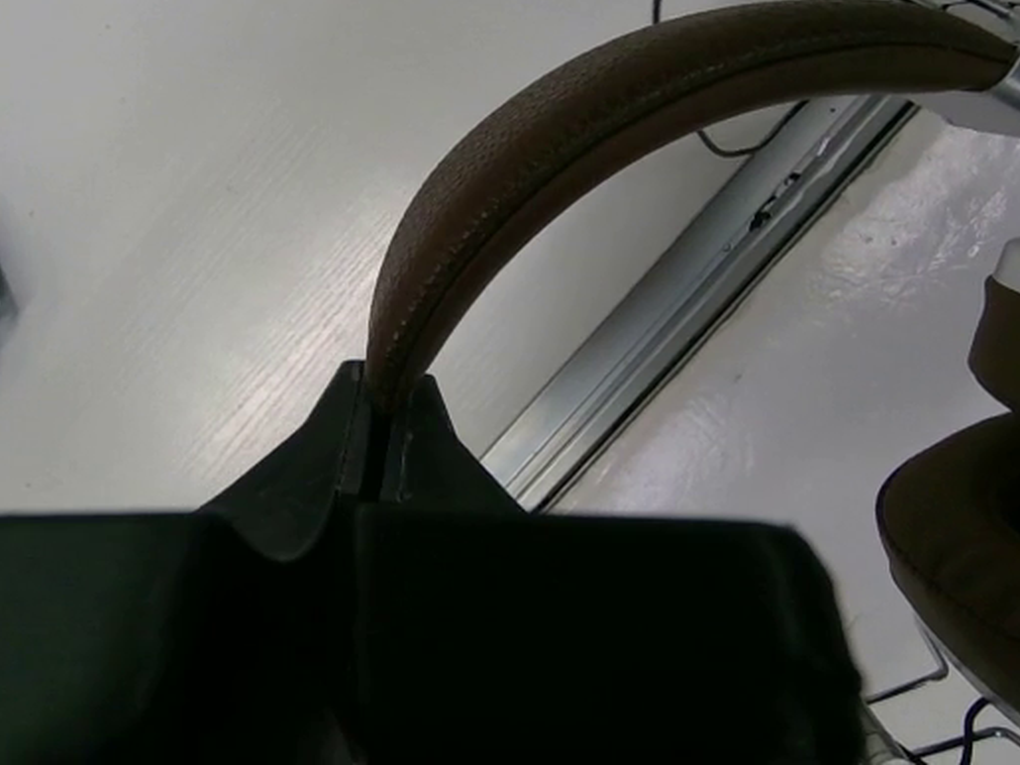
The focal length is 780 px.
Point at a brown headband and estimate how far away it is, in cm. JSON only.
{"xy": [642, 90], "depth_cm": 10.9}
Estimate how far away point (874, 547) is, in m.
0.377
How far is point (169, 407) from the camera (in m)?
0.411
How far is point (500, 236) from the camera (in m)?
0.112
